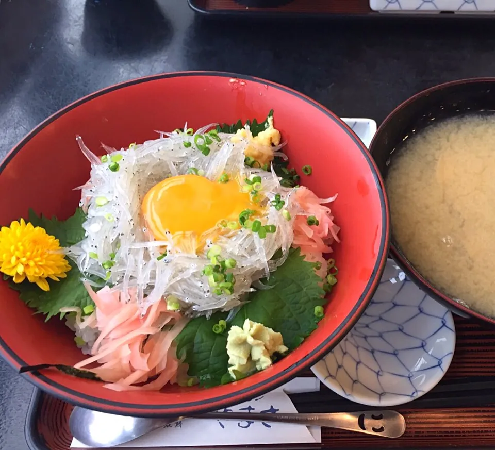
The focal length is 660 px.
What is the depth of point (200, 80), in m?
0.361
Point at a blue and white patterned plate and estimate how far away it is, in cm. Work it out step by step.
Pixel: (392, 347)
Edge pixels: (346, 397), (433, 300)
Size in the image = sqrt((433 - 346)**2 + (397 - 300)**2) = 130 px
Real size ~ 6.9 cm
Depth = focal length * real size / size in the image = 660 * 6.9 / 130 = 35.0 cm
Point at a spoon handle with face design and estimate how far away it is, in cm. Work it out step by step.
Pixel: (331, 420)
Edge pixels: (196, 416), (405, 423)
Size in the image = sqrt((405 - 196)**2 + (423 - 416)**2) = 209 px
Real size ~ 10.2 cm
Depth = focal length * real size / size in the image = 660 * 10.2 / 209 = 32.2 cm
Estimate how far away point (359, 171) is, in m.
0.325
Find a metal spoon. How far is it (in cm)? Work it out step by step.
Pixel: (138, 427)
Edge pixels: (71, 427), (404, 421)
Size in the image = sqrt((404 - 71)**2 + (427 - 421)**2) = 333 px
Real size ~ 16.1 cm
Depth = focal length * real size / size in the image = 660 * 16.1 / 333 = 31.9 cm
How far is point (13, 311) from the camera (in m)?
0.302
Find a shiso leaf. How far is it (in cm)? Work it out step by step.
Pixel: (260, 309)
Edge pixels: (187, 363), (320, 278)
Size in the image = sqrt((320 - 187)**2 + (363 - 278)**2) = 158 px
Real size ~ 7.4 cm
Depth = focal length * real size / size in the image = 660 * 7.4 / 158 = 30.9 cm
